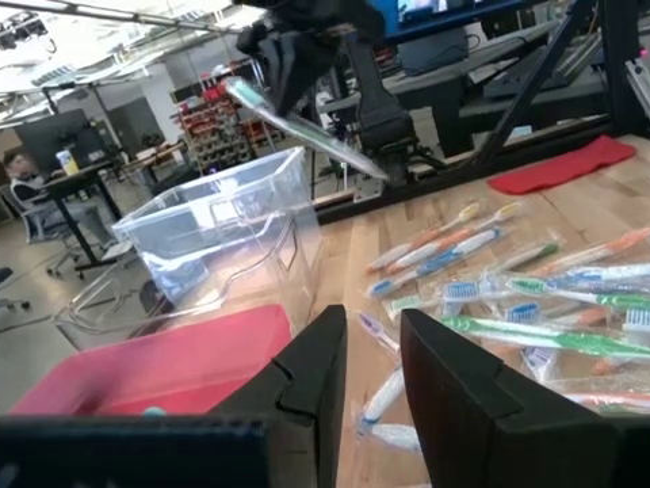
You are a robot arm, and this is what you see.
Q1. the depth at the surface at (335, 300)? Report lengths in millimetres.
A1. Around 411 mm.

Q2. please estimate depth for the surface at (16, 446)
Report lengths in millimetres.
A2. Estimated at 36 mm.

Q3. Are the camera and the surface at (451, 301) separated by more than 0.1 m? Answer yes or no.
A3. Yes

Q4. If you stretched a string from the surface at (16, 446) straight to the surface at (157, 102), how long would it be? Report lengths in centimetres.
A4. approx 506.2 cm

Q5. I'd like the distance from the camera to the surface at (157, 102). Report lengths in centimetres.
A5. 456.7 cm or so.

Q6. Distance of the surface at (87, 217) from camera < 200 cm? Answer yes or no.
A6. No

